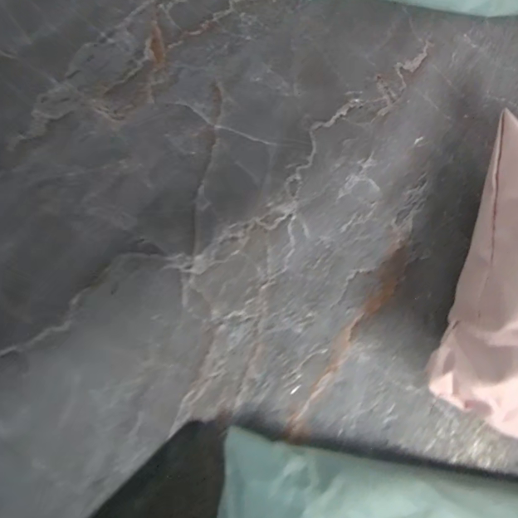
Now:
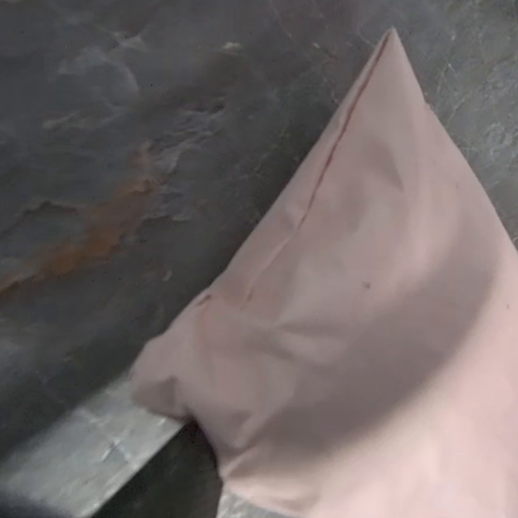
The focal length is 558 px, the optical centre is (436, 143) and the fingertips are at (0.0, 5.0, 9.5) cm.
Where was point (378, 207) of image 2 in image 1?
out of view
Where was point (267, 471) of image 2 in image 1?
out of view
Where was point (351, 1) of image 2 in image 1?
[477, 76]
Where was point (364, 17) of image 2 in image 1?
[489, 83]
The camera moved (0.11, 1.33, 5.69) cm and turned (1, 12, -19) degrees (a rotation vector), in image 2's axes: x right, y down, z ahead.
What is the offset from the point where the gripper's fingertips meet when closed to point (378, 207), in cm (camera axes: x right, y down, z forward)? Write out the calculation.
Match in image 1: out of view, so can't triangulate
Depth ≈ 10.4 cm
Right of the camera = (x - centre x) * depth / focal length = (378 - 436) * 10.4 / 558 = -1.1 cm
Down from the camera = (y - centre y) * depth / focal length = (207 - 143) * 10.4 / 558 = 1.2 cm
From the fingertips = (right, down, depth) - fingertips = (-1.1, 1.2, 10.4) - (0.0, 5.0, 9.5) = (-1.1, -3.8, 0.9) cm
Between the fingers? no
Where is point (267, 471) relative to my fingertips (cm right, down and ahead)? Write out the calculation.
Match in image 1: out of view, so can't triangulate
Depth ≈ 8.6 cm
Right of the camera ≈ -2.6 cm
Down from the camera ≈ 4.8 cm
From the fingertips = (right, down, depth) - fingertips = (-2.6, 4.8, 8.6) - (0.0, 5.0, 9.5) = (-2.6, -0.2, -0.9) cm
Between the fingers? maybe
